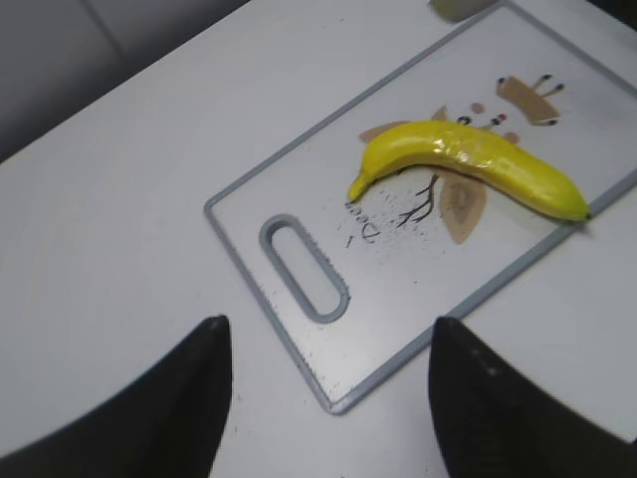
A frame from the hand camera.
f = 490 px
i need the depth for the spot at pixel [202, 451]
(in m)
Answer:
0.100
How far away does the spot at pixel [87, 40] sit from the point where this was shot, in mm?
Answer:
542
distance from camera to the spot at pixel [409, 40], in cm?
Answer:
49.8
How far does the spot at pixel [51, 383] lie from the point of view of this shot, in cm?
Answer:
42.5
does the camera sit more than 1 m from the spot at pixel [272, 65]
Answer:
no
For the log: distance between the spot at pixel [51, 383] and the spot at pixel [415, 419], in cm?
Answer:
30.9
